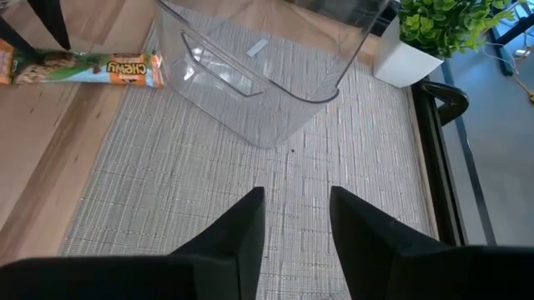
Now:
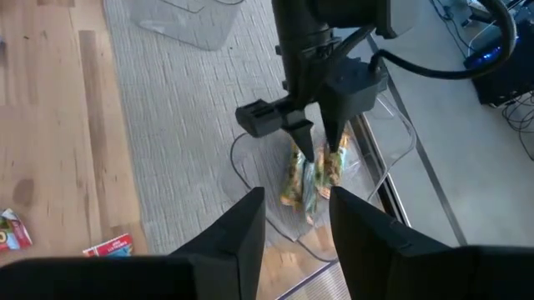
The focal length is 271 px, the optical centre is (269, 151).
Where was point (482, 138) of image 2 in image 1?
out of view
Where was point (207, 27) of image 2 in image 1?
[262, 119]
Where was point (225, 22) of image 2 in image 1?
[292, 121]
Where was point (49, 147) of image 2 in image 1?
out of view
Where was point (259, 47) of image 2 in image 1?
[335, 158]
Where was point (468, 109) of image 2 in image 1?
out of view
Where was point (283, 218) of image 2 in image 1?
out of view
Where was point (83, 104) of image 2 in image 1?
[16, 189]
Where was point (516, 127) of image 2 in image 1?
out of view
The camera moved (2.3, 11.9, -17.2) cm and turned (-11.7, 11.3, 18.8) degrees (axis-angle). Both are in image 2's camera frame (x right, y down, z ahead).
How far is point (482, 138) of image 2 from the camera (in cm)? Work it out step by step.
Match in image 1: out of view, so can't triangulate
Estimated depth ≈ 219.9 cm
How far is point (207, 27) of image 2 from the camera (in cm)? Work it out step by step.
Match in image 1: (262, 119)
Lens distortion: small
Corrected for the turn = (262, 119) rotated by (11.7, -11.3, -18.8) degrees = (186, 73)
Parallax in y = 73 − 27 = 46 px
Pixels from centre = 73 − 151 = -78 px
Depth = (focal length × move down − pixels from centre × move ahead) ÷ parallax = (271 × 11.9 − (-78) × (-17.2)) ÷ 46 = (3224.9 − 1341.6) ÷ 46 = 1883.3 ÷ 46 = 40.9 cm
